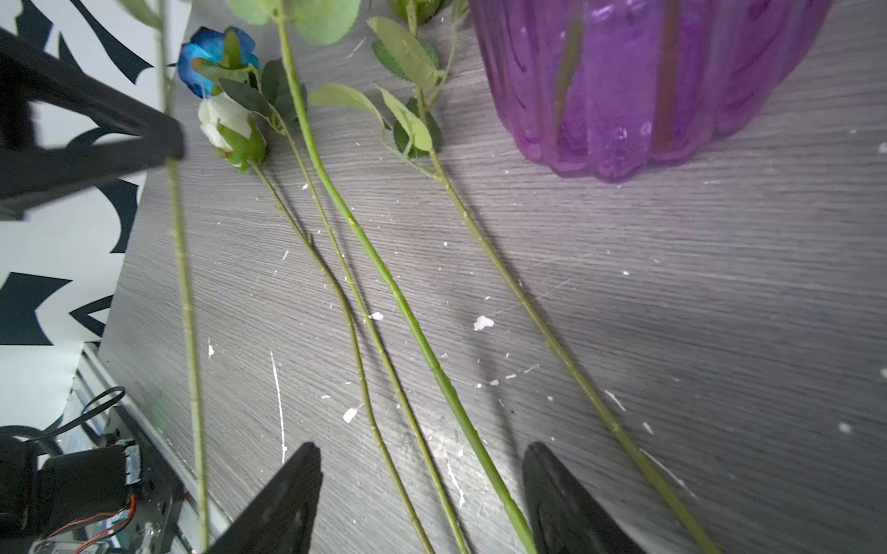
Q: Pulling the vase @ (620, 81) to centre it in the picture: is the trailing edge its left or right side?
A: right
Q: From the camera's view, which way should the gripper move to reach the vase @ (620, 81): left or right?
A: right
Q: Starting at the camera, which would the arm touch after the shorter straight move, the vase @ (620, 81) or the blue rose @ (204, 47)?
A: the vase
